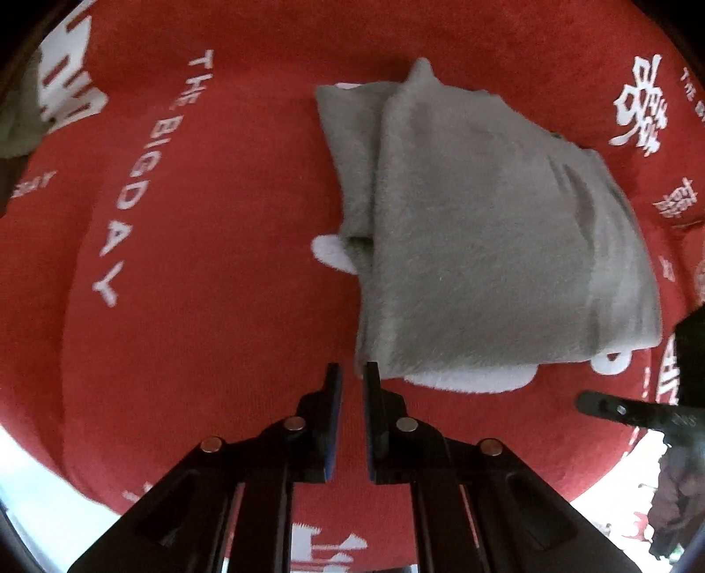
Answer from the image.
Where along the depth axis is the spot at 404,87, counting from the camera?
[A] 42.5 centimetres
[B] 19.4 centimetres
B

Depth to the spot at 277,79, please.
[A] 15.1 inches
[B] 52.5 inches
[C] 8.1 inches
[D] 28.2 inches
C

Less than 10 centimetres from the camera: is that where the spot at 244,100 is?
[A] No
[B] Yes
A

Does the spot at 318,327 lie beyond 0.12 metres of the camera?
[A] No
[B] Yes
B

